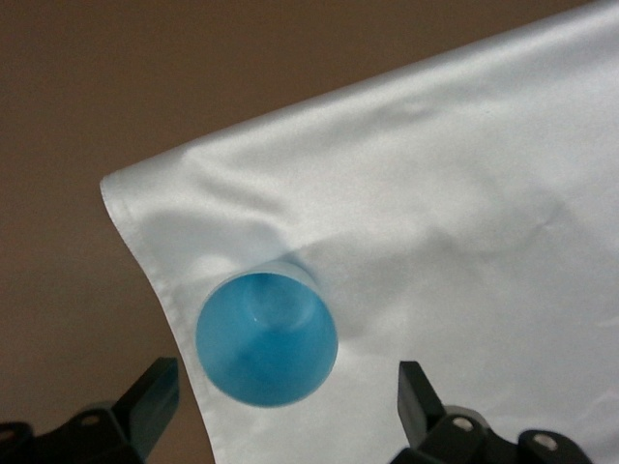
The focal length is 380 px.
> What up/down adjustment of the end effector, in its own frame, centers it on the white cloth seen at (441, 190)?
Up 0.085 m.
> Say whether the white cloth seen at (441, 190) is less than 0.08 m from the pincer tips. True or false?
False.
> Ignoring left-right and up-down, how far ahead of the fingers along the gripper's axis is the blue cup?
0.115 m.
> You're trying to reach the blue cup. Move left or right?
Left.
